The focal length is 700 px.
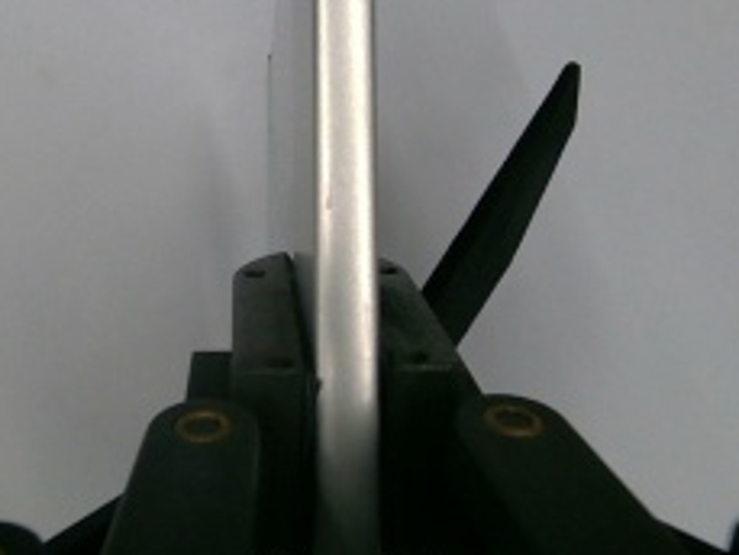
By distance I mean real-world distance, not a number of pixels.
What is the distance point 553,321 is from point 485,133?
0.257 ft

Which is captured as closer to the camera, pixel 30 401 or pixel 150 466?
pixel 150 466

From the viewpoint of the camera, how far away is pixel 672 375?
302 mm

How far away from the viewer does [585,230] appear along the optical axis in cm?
29.6

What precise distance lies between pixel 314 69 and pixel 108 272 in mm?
198

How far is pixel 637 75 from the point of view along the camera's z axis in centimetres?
30.4

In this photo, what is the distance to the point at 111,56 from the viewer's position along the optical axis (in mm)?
255

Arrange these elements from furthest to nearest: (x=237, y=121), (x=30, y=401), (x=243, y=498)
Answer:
(x=237, y=121), (x=30, y=401), (x=243, y=498)

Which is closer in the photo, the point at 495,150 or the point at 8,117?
the point at 8,117

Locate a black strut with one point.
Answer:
[514, 198]

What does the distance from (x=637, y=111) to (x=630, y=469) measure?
14.3 centimetres

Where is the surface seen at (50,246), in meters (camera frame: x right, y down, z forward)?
(-0.119, -0.011, 0.247)

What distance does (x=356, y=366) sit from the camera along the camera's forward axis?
0.08m

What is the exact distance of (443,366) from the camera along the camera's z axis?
0.264ft

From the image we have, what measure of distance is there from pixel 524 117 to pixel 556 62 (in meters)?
0.03

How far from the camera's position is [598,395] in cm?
29.4

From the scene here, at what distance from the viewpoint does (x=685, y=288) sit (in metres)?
0.30

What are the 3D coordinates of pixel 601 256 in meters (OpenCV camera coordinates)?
(0.090, -0.009, 0.297)
